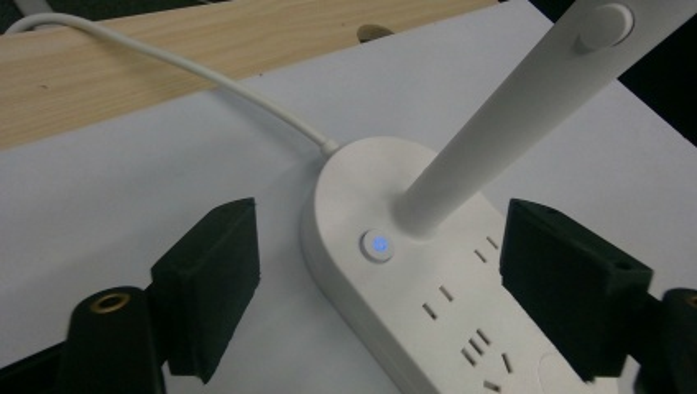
To push the round button at [375, 242] closer to the wooden strip at [76, 81], which way in the camera image should the gripper shove it, right or left?
[a] left
[b] right
Answer: a
Which way in the image would the round button at [375, 242] need to slide to cover the wooden strip at [76, 81], right or left?
[a] left
[b] right
Answer: a
